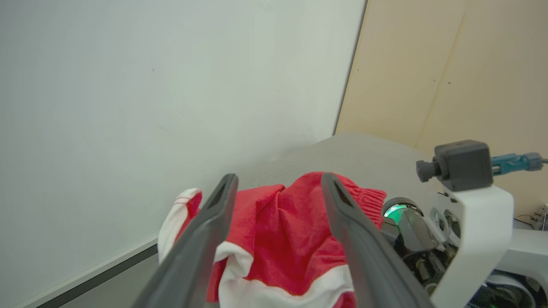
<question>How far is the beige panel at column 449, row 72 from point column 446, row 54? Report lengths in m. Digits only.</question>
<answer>0.096</answer>
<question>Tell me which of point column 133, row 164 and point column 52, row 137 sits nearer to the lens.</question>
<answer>point column 52, row 137</answer>
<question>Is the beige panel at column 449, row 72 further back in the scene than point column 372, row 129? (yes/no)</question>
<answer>no</answer>
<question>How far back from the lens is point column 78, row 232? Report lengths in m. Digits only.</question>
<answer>0.507</answer>
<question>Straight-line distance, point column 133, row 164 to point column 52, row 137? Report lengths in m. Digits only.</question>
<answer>0.179</answer>
